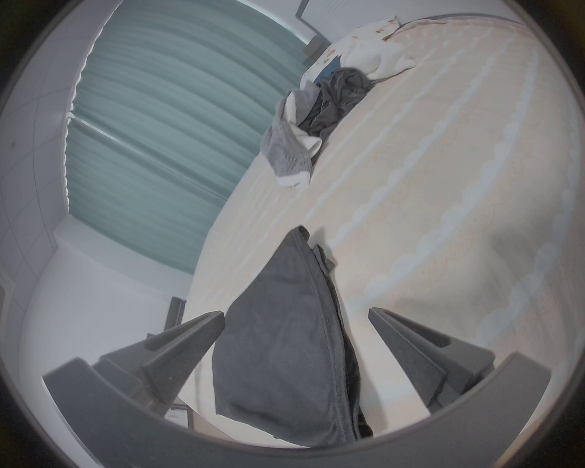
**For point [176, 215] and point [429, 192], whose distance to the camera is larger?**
Point [176, 215]

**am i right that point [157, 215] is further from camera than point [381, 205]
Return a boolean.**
True

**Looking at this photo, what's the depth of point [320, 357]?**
About 119 mm

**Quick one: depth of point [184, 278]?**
About 2267 mm

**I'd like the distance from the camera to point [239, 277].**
About 366 mm

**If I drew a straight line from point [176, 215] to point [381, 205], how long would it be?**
About 2165 mm

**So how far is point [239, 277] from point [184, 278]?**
About 2591 mm

